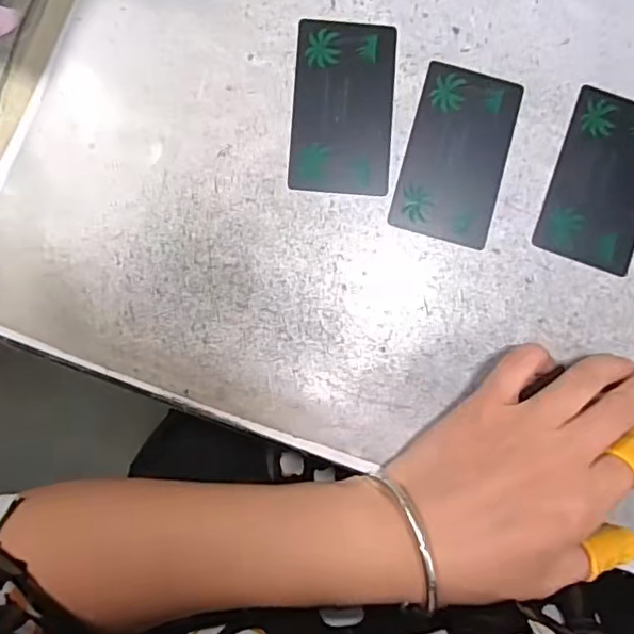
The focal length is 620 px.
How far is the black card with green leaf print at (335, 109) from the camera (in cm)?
30.9
